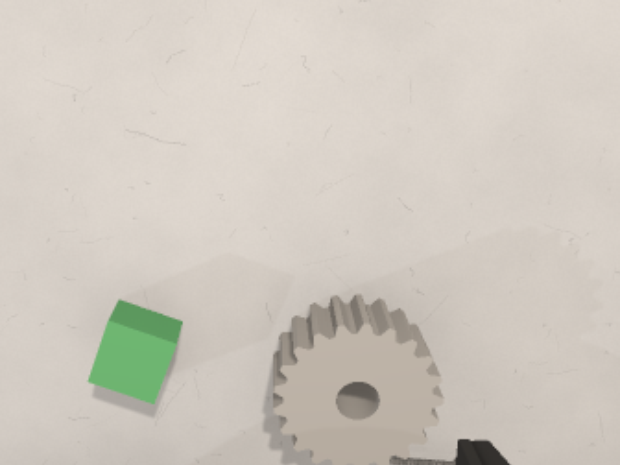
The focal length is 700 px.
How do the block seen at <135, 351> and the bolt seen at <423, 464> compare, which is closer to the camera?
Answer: The block
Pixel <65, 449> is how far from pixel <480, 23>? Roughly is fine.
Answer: 19 cm
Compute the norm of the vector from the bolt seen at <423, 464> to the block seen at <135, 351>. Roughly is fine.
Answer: 11 cm
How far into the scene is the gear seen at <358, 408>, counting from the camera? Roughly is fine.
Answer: 22 cm
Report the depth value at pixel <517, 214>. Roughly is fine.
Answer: 22 cm
